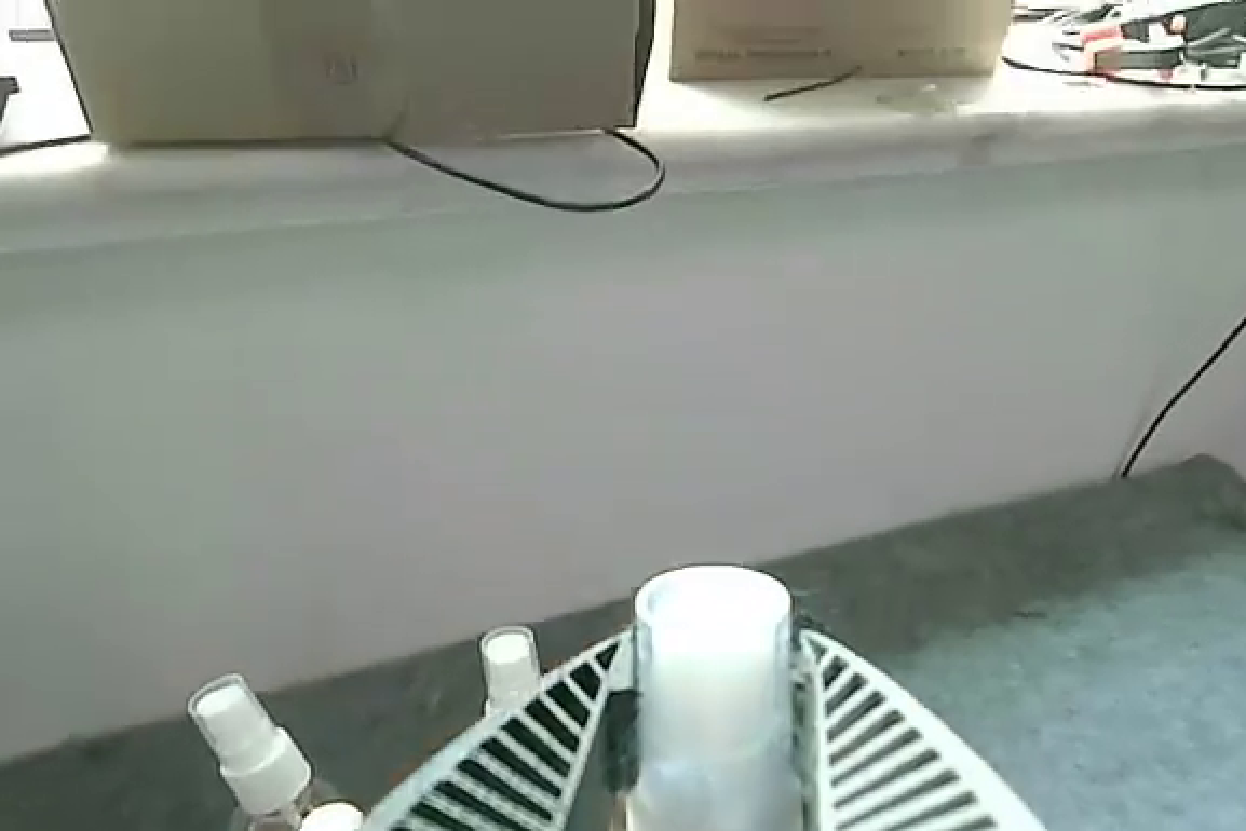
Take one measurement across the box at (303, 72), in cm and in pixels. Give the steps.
True span ~ 18.2 cm
Edge pixels: (72, 72), (640, 72)
Span in pixels = 640 - 72 = 568 px
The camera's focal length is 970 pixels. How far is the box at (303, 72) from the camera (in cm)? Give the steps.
Distance from the camera = focal length * true span / span in pixels = 970 * 18.2 / 568 = 31.1 cm
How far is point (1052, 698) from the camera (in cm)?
51.6
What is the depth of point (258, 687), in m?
0.489
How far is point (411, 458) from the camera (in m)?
0.457
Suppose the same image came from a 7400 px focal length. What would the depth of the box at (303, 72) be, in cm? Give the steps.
Distance from the camera = focal length * true span / span in pixels = 7400 * 18.2 / 568 = 237.1 cm
